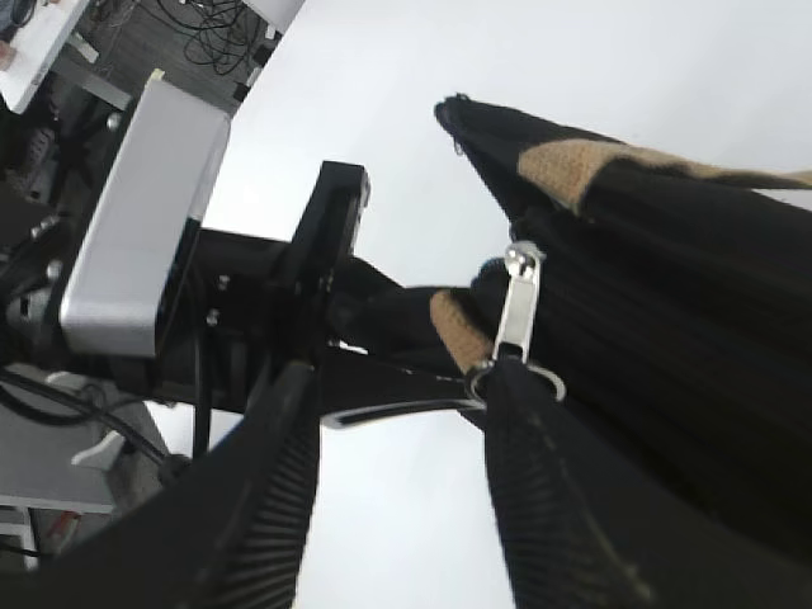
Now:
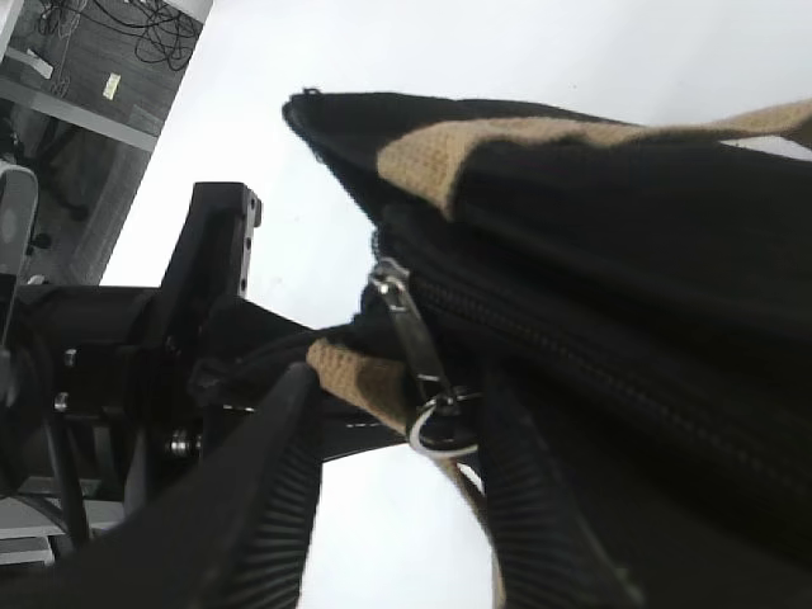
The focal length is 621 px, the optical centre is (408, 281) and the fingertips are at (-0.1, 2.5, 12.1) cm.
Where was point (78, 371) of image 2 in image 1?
[228, 295]
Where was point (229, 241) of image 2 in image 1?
[344, 214]
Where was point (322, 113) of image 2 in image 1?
[471, 115]
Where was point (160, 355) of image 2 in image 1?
[291, 295]
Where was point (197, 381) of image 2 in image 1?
[335, 312]
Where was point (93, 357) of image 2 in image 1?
[243, 286]
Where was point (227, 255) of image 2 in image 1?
[342, 225]
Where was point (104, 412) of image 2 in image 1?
[249, 331]
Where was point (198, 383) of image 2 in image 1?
[337, 314]
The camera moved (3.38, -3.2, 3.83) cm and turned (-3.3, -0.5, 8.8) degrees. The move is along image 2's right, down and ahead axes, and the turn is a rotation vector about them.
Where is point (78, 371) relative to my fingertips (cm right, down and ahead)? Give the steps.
In image 1: (228, 295)
Lens distortion: small
Without the rotation = (228, 295) rotated by (3.3, 0.5, -8.8) degrees = (236, 286)
Disparity in x = 236 - 78 = 158 px
Pixels from centre = 236 - 408 = -172 px
Depth = (focal length * move right - pixels from centre * move ahead) / disparity = (621 * 3.38 - (-172) * 3.83) / 158 = (2098.98 - (-658.76)) / 158 = 2757.74 / 158 = 17.5 cm
Right of the camera = (x - centre x) * depth / focal length = (78 - 408) * 17.5 / 621 = -9.3 cm
Down from the camera = (y - centre y) * depth / focal length = (371 - 281) * 17.5 / 621 = 2.5 cm
Offset = (right, down, depth) - fingertips = (-9.3, 2.5, 17.5) - (-0.1, 2.5, 12.1) = (-9.2, 0.0, 5.4) cm
Between the fingers? no
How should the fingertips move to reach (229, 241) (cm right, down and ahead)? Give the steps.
In image 1: (344, 214)
Lens distortion: small
Without the rotation = (344, 214) rotated by (3.3, 0.5, -8.8) degrees = (337, 188)
Disparity in x = 337 - 229 = 108 px
Pixels from centre = 337 - 408 = -71 px
Depth = (focal length * move right - pixels from centre * move ahead) / disparity = (621 * 3.38 - (-71) * 3.83) / 108 = (2098.98 - (-271.93)) / 108 = 2370.91 / 108 = 22.0 cm
Right of the camera = (x - centre x) * depth / focal length = (229 - 408) * 22.0 / 621 = -6.3 cm
Down from the camera = (y - centre y) * depth / focal length = (241 - 281) * 22.0 / 621 = -1.4 cm
Offset = (right, down, depth) - fingertips = (-6.3, -1.4, 22.0) - (-0.1, 2.5, 12.1) = (-6.2, -3.9, 9.9) cm
Between the fingers? no
